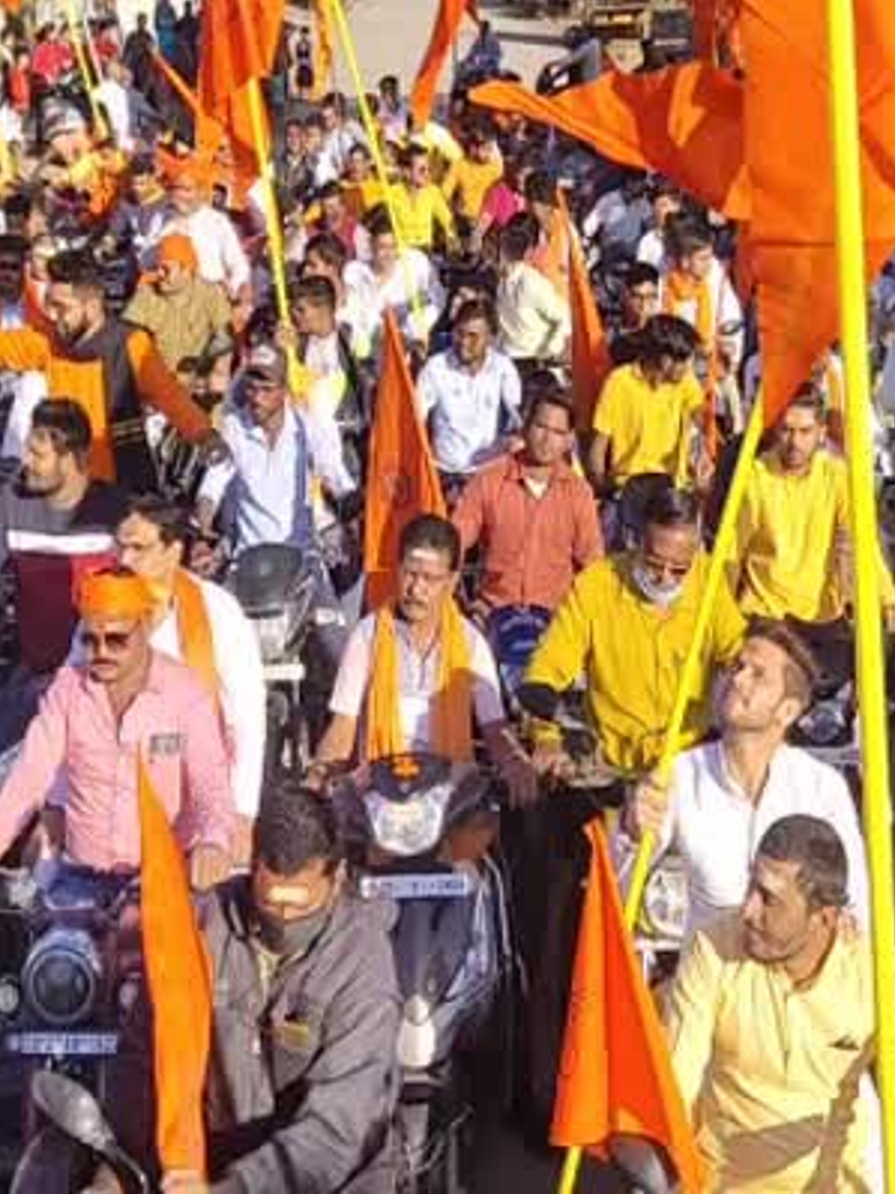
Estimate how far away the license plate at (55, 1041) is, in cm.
458.6
